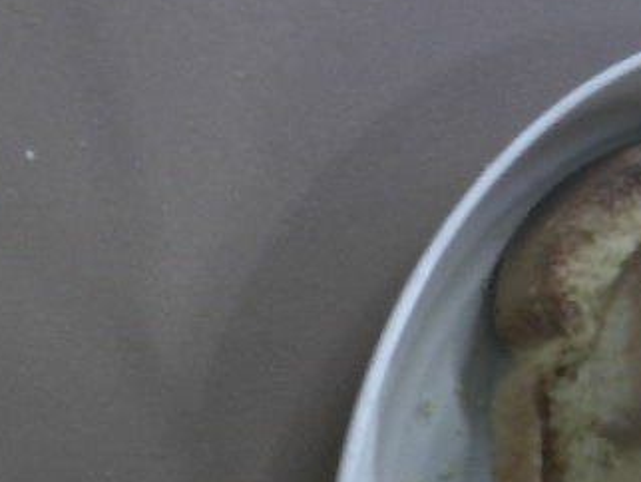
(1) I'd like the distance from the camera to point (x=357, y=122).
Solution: roughly 17.0cm
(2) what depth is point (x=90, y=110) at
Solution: roughly 15.4cm
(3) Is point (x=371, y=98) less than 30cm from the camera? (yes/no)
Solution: yes
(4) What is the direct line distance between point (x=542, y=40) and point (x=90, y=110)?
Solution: roughly 8.8cm
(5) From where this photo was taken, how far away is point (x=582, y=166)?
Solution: roughly 16.5cm
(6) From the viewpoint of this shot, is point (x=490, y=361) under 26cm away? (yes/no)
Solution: yes
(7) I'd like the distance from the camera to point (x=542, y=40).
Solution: roughly 18.4cm
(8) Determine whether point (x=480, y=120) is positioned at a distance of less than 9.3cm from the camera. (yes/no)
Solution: no
